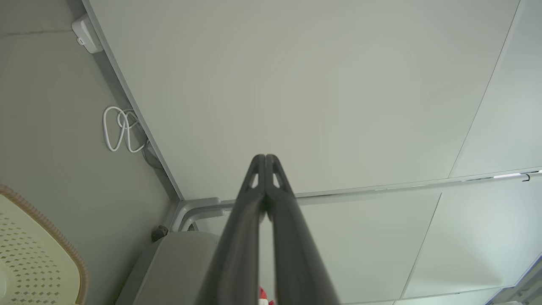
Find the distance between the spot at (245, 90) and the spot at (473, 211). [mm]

Just about 1193 mm.

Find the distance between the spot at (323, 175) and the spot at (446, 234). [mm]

Just about 794 mm.

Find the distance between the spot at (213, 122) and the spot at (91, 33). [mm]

Just about 439 mm.

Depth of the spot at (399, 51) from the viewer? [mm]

610 mm.

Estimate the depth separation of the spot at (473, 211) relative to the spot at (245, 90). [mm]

Around 269 mm, I think.

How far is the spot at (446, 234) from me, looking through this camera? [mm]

It's about 1045 mm away.

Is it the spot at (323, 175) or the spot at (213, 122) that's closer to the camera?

The spot at (213, 122).

